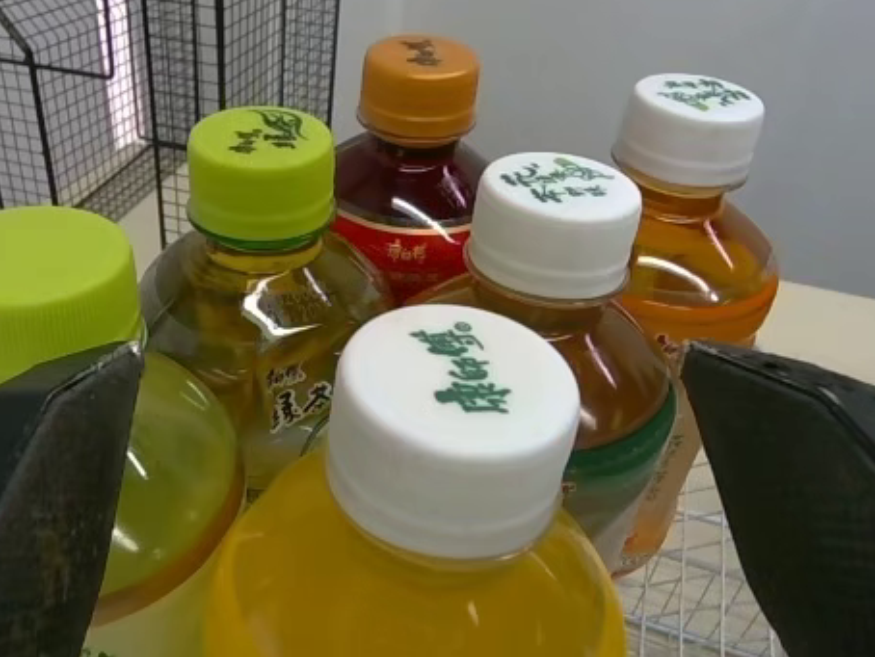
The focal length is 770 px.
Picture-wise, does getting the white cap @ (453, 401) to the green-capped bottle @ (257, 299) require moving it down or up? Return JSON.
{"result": "up"}
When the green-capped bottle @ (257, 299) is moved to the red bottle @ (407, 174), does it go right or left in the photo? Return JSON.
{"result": "right"}
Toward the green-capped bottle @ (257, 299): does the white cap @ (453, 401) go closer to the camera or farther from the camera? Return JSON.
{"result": "farther"}
